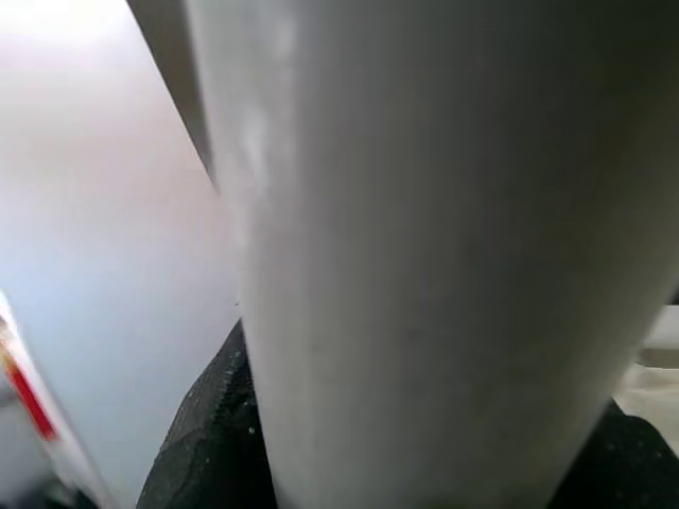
How far is the surface at (526, 267) to the surface at (625, 275)?
Answer: approx. 1.4 cm
what's the real distance the surface at (473, 94) to the surface at (453, 17)
Answer: approx. 0.7 cm
Distance, the surface at (490, 74) to the surface at (505, 92)?
Answer: approx. 0.2 cm
Give me the range from the camera to the surface at (526, 267).
Answer: approx. 4.7 cm
Range to the surface at (453, 17)?
Answer: approx. 3.8 cm
What's the depth to the surface at (571, 221)?
Answer: approx. 4.4 cm
